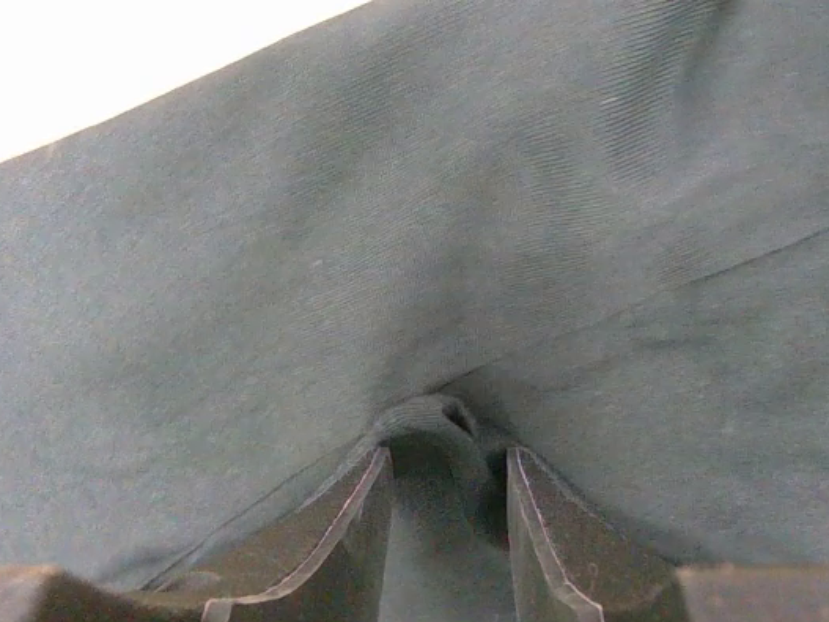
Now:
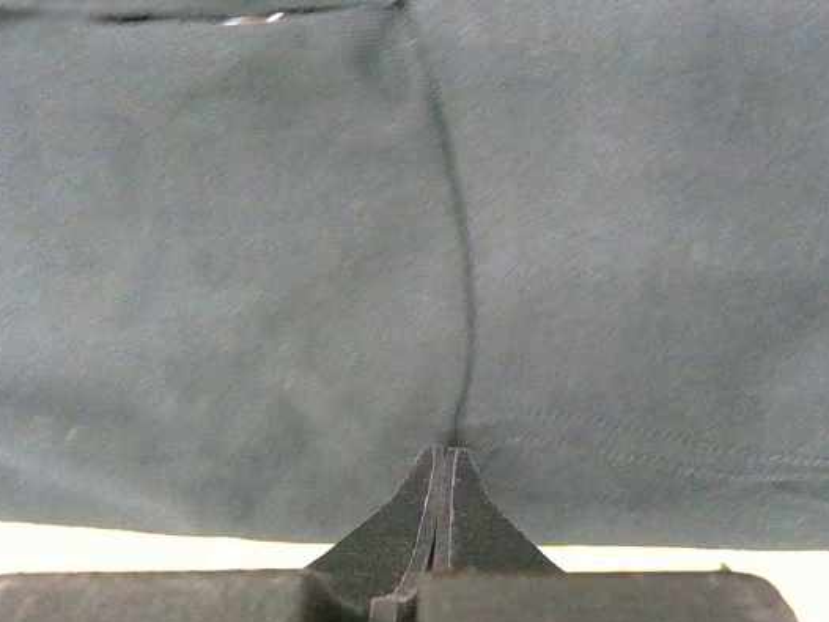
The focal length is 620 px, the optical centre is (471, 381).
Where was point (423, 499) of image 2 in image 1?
on the gripper
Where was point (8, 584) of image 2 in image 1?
on the gripper
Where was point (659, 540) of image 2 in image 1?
out of view
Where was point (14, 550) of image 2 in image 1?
out of view
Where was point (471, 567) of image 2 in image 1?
on the gripper
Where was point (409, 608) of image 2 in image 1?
on the gripper
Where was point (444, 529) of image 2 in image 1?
on the gripper
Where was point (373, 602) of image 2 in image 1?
on the gripper
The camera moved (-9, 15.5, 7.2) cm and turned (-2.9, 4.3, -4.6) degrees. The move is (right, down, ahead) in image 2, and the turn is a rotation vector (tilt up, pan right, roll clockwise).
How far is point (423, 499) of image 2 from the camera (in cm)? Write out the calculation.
Match in image 1: it moves with the camera, so can't triangulate
Depth by eye ≈ 10.8 cm
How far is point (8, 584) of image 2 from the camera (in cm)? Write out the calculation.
Match in image 1: it moves with the camera, so can't triangulate
Depth by eye ≈ 3.4 cm
